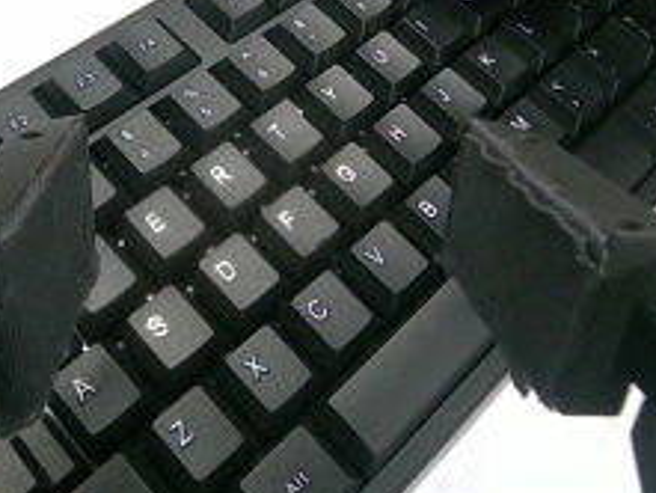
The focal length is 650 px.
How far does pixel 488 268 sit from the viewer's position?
4.10 inches

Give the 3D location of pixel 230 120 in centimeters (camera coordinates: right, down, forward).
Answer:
(-2.4, -3.0, 15.2)

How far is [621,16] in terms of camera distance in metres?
0.198

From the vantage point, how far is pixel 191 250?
138 millimetres

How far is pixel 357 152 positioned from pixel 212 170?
1.39 inches

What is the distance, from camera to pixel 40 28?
0.176 meters

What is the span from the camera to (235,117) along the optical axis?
154 mm

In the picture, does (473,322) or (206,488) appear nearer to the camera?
(206,488)

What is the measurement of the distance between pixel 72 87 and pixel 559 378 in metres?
0.119

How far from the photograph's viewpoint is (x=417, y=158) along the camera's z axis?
0.522 ft

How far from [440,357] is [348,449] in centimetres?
2.8

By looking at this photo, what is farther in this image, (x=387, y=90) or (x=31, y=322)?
(x=387, y=90)

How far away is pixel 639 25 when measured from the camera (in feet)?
0.649

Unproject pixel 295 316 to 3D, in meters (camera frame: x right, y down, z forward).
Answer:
(-0.007, 0.015, 0.137)

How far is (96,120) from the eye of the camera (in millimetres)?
146

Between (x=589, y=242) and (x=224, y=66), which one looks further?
(x=224, y=66)

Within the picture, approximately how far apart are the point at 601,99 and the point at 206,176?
4.27 inches

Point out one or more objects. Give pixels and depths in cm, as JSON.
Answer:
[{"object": "letter keys", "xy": [253, 271], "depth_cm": 13.7}]
